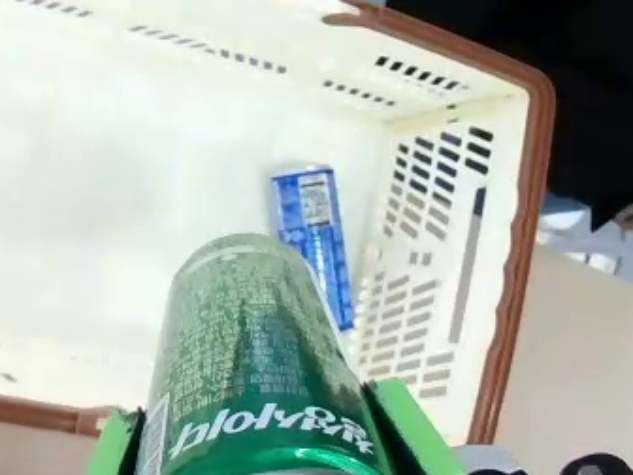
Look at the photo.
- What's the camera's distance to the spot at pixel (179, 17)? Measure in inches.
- Looks like 16.4 inches.
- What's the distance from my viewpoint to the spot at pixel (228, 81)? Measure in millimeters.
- I'd estimate 533 millimeters.
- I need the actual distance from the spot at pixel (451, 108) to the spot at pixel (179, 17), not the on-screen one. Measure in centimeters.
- It's about 21.4 centimeters.
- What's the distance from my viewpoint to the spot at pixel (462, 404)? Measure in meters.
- Close to 0.423 meters.
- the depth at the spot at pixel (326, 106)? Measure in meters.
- It's 0.566 meters away.
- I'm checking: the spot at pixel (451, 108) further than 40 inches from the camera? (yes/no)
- No
